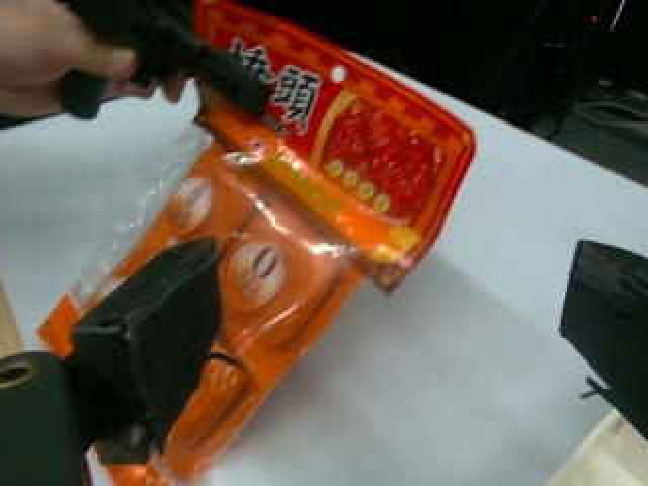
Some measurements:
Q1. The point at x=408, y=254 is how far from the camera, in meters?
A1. approximately 0.216 meters

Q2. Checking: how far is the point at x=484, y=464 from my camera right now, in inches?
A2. approximately 9.2 inches

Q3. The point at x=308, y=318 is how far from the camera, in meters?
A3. approximately 0.223 meters

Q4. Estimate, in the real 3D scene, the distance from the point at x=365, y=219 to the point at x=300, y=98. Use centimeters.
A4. approximately 7.8 centimeters

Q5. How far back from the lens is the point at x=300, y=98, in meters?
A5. approximately 0.244 meters

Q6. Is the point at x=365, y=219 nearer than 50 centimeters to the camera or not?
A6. yep

